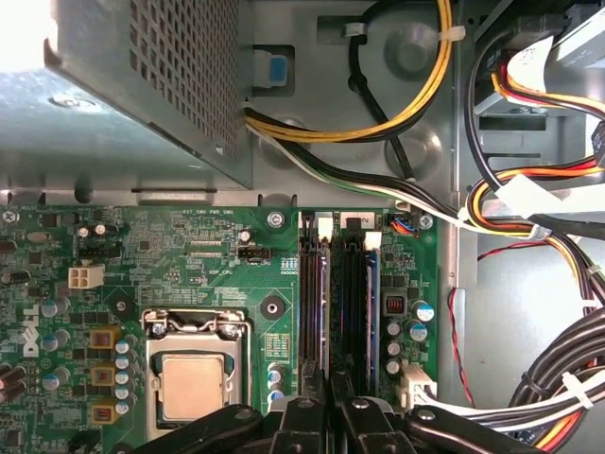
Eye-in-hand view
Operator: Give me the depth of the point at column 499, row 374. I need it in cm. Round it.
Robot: About 20 centimeters.
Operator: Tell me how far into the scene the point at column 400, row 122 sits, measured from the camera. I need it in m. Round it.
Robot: About 0.15 meters.
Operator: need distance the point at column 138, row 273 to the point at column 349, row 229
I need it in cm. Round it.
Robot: About 11 centimeters.
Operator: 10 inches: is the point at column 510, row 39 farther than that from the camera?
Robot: No.
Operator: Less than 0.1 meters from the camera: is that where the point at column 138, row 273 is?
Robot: No.
